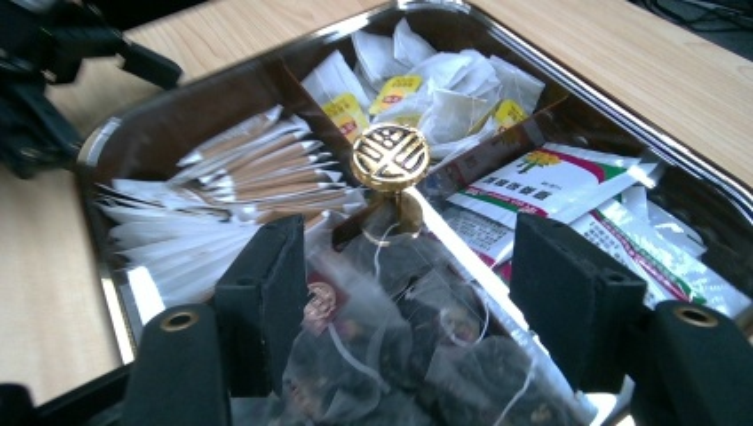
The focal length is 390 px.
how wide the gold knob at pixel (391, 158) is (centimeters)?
3.1 centimeters
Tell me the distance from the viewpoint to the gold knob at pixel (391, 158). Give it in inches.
6.1 inches
